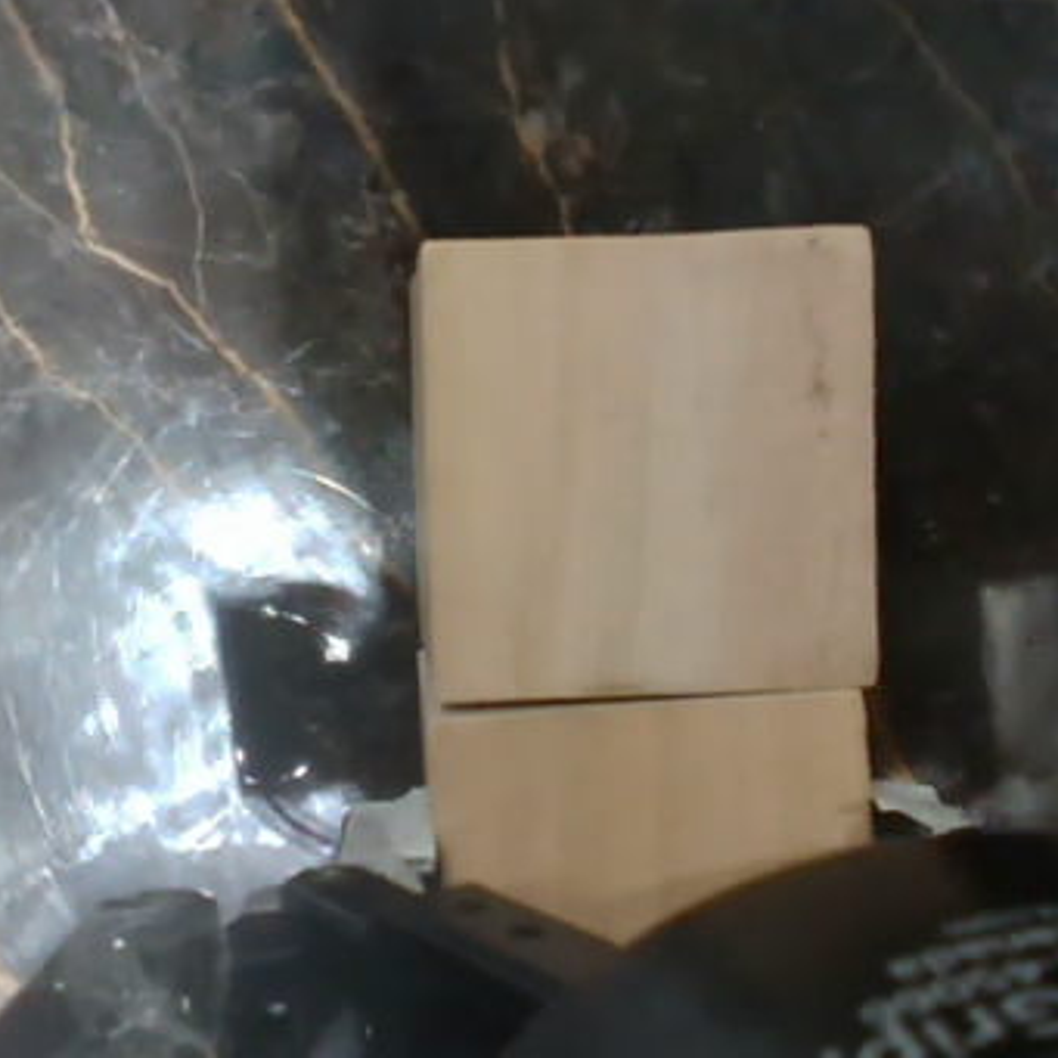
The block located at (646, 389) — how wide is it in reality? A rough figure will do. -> 6 centimetres
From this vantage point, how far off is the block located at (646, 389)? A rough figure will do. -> 18 centimetres
